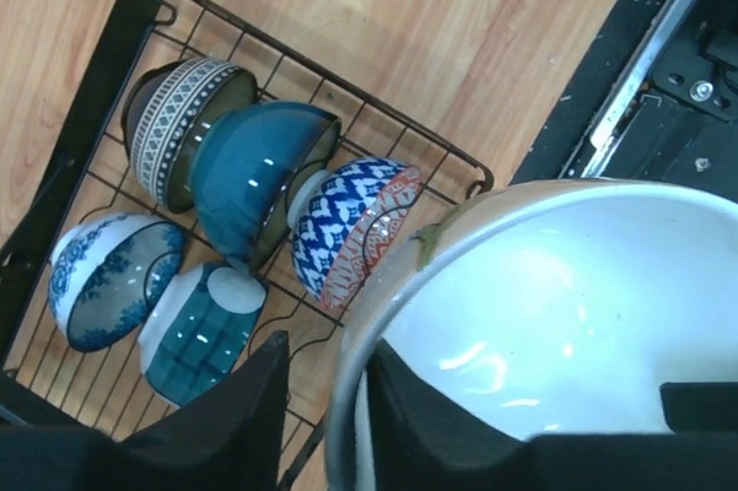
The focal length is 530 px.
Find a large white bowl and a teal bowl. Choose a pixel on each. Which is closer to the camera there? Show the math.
Large white bowl: pixel (583, 290), depth ~ 15.6 cm
Teal bowl: pixel (269, 143), depth ~ 31.7 cm
Comparison: 15.6 < 31.7
Closer: large white bowl
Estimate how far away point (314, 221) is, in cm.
32.5
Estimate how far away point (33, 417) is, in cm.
22.5
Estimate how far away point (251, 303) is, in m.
0.363
